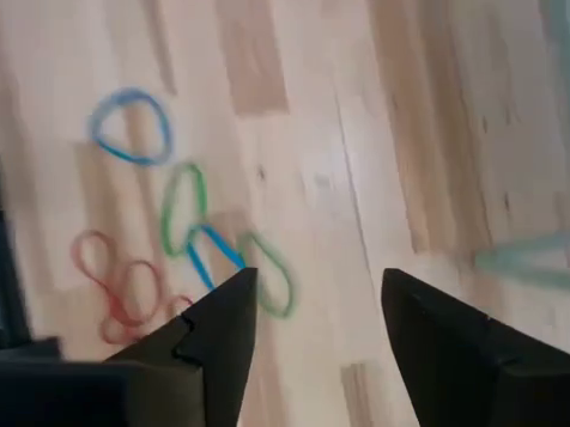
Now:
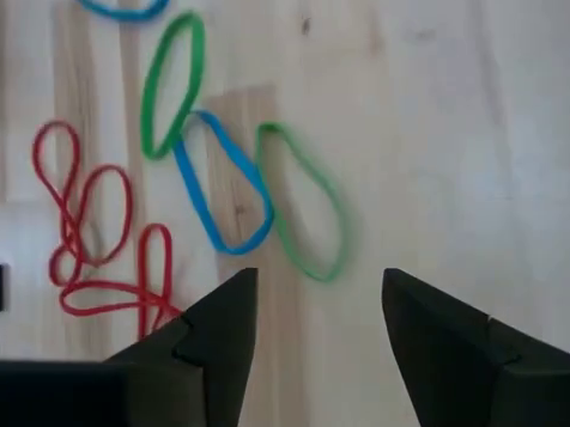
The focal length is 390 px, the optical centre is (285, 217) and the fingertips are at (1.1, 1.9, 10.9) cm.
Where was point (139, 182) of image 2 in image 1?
[163, 270]
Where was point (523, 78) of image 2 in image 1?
[370, 207]
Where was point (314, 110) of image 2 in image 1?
[271, 225]
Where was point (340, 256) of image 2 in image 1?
[290, 303]
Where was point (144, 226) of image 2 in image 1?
[170, 298]
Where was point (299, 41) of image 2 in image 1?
[260, 184]
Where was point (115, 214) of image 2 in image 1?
[148, 292]
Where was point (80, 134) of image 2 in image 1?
[112, 240]
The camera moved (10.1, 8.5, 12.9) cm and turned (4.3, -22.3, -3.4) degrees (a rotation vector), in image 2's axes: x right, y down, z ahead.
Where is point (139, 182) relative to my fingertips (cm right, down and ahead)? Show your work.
Same point in image 1: (163, 270)
Lens distortion: small
With the camera's turn undone = (163, 270) rotated by (-4.3, 22.3, 3.4) degrees = (314, 295)
Shift in x = 314 − 139 = 175 px
Pixels from centre = 314 − 285 = 29 px
Depth = (focal length × move right − pixels from centre × move ahead) ÷ shift = (390 × 10.1 − 29 × 12.9) ÷ 175 = (3939 − 374.1) ÷ 175 = 3564.9 ÷ 175 = 20.4 cm
Right of the camera = (x − centre x) × depth ÷ focal length = (139 − 285) × 20.4 ÷ 390 = -7.6 cm
Down from the camera = (y − centre y) × depth ÷ focal length = (182 − 217) × 20.4 ÷ 390 = -1.8 cm
From the fingertips = (right, down, depth) − fingertips = (-7.6, -1.8, 20.4) − (1.1, 1.9, 10.9) = (-8.7, -3.7, 9.5) cm
If I closed now, would that point be between the fingertips? no
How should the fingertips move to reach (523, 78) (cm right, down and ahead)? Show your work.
Same point in image 1: (370, 207)
Lens distortion: small
With the camera's turn undone = (370, 207) rotated by (-4.3, 22.3, 3.4) degrees = (554, 249)
Shift in y = 249 − 78 = 171 px
Pixels from centre = 249 − 217 = 32 px
Depth = (focal length × move down − pixels from centre × move ahead) ÷ shift = (390 × 8.5 − 32 × 12.9) ÷ 171 = (3315 − 412.8) ÷ 171 = 2902.2 ÷ 171 = 17.0 cm
Right of the camera = (x − centre x) × depth ÷ focal length = (523 − 285) × 17.0 ÷ 390 = 10.4 cm
Down from the camera = (y − centre y) × depth ÷ focal length = (78 − 217) × 17.0 ÷ 390 = -6.1 cm
From the fingertips = (right, down, depth) − fingertips = (10.4, -6.1, 17.0) − (1.1, 1.9, 10.9) = (9.3, -8.0, 6.1) cm
If I closed now, would that point be between the fingertips? no
